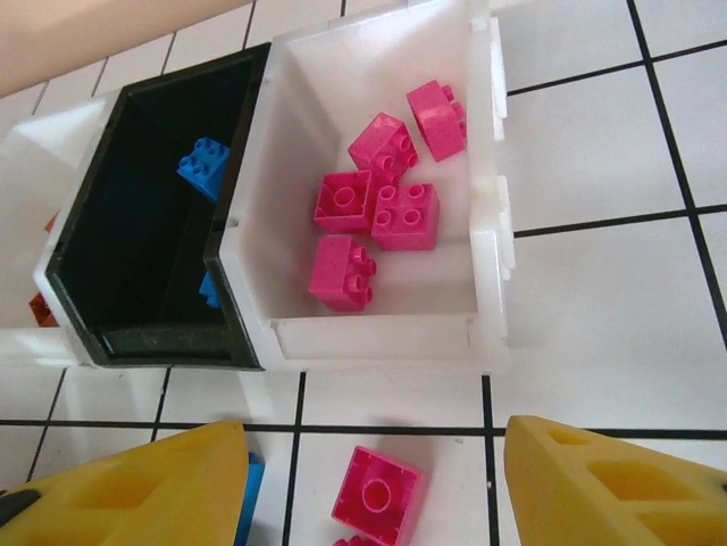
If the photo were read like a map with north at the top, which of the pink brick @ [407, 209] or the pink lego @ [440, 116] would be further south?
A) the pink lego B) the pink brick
B)
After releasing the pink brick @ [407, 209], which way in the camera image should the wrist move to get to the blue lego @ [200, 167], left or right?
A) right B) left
B)
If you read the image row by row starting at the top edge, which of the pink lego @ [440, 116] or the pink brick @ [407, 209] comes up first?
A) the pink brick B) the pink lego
B)
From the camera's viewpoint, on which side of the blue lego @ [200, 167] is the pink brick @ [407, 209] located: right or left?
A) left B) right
B)
